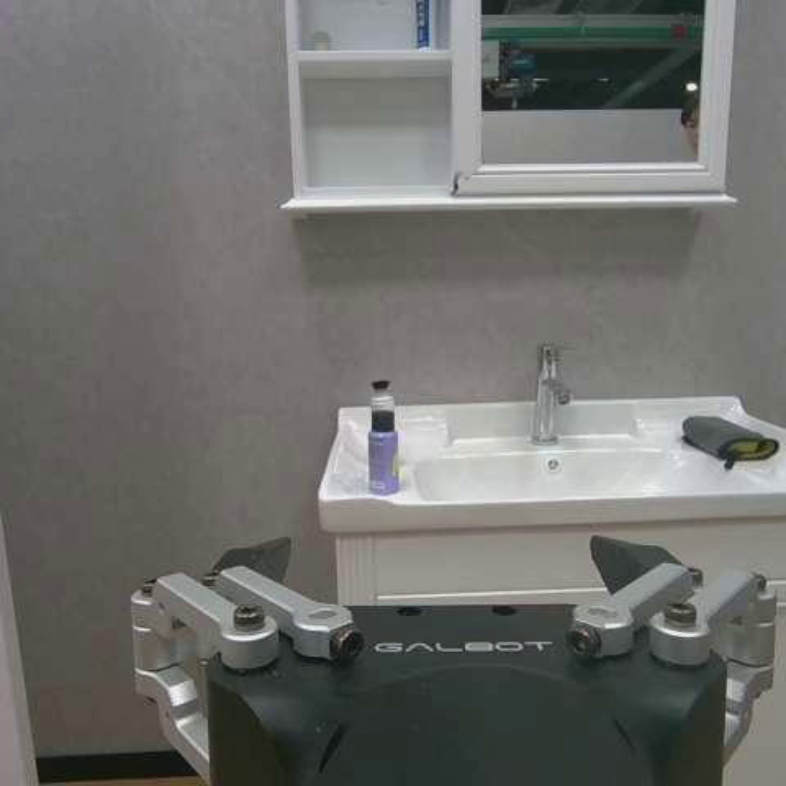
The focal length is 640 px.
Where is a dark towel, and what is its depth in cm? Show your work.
Location: (726, 436)
Opposite edges: (683, 427), (767, 460)
Size in the image = √((767 − 683)² + (460 − 427)²) = 90 px
Physical size ≈ 15.0 cm
Distance = focal length × physical size / size in the image = 640 × 15.0 / 90 = 106.7 cm
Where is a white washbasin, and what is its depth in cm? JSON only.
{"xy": [605, 498], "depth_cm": 81.6}
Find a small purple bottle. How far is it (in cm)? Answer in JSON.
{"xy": [385, 454], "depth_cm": 91.8}
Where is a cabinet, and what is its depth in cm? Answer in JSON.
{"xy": [374, 117], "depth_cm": 112.6}
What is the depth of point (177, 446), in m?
1.232
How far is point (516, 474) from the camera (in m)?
1.153
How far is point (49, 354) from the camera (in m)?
1.162
